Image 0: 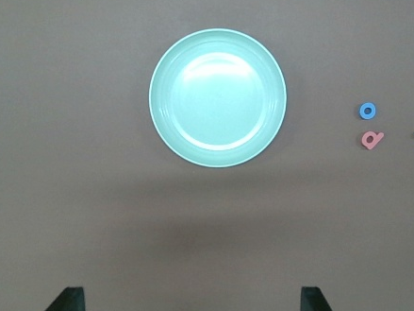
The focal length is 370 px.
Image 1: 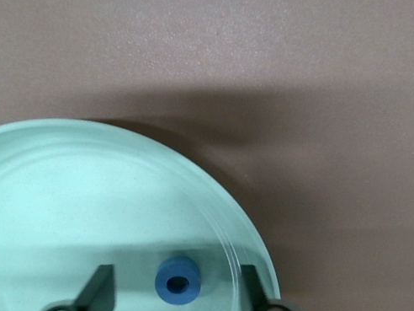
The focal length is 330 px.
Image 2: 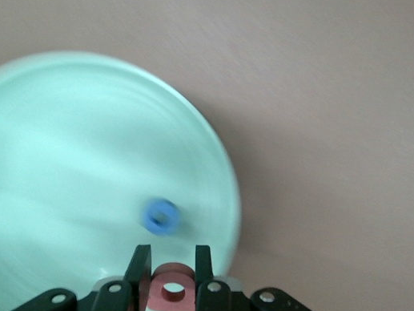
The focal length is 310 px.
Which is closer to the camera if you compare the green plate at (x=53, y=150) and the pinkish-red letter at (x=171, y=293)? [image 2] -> the pinkish-red letter
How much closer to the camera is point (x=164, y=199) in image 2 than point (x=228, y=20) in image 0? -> 12 inches
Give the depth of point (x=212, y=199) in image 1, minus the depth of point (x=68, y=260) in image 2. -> -3 inches
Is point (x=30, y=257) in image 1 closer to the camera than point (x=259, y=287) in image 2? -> yes
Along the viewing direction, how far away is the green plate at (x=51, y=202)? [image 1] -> 6 inches
